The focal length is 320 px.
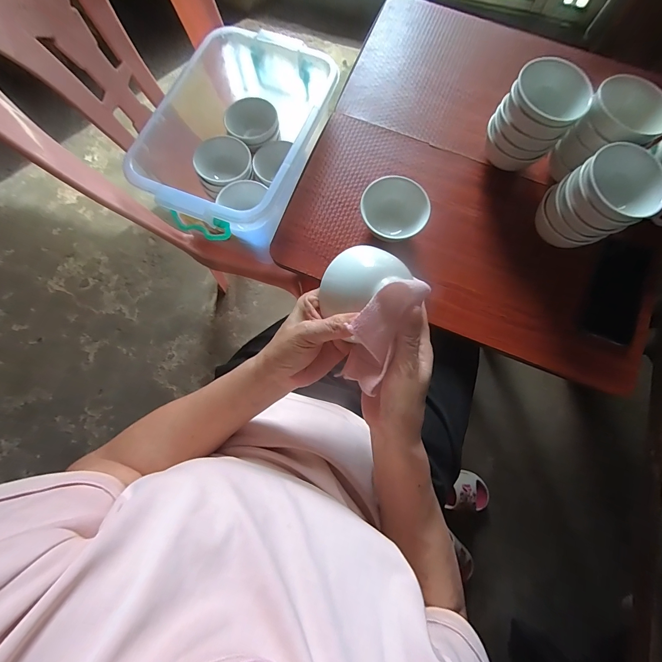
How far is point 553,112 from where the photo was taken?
18.04 inches

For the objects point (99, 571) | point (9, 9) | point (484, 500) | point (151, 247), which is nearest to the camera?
point (99, 571)

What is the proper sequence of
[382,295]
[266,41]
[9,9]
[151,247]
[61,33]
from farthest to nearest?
1. [151,247]
2. [266,41]
3. [61,33]
4. [9,9]
5. [382,295]

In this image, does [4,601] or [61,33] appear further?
[61,33]

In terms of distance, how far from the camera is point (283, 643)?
7.31 inches

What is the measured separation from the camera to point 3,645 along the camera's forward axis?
0.134 meters

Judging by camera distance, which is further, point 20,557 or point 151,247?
point 151,247

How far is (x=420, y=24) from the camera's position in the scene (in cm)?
57.3

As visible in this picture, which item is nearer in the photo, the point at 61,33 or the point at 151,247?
the point at 61,33

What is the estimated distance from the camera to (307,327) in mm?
288

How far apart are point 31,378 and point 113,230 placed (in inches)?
20.39

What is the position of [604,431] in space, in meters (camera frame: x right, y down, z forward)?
(0.722, 0.264, 0.851)

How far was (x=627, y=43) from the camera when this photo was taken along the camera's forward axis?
1.028 metres

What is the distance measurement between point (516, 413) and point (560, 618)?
49.3 centimetres

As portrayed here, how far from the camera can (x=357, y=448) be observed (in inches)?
15.14

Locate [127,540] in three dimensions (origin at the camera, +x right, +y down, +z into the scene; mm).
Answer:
(-122, 125, 193)

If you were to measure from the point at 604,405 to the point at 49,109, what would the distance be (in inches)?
73.69

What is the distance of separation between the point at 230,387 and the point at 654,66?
62.53 inches

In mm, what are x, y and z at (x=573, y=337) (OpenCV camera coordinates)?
(345, 9, 459)

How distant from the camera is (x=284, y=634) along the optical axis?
0.623 feet

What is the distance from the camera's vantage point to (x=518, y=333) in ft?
1.525

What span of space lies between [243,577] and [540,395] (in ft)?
3.255

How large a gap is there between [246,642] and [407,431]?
181mm
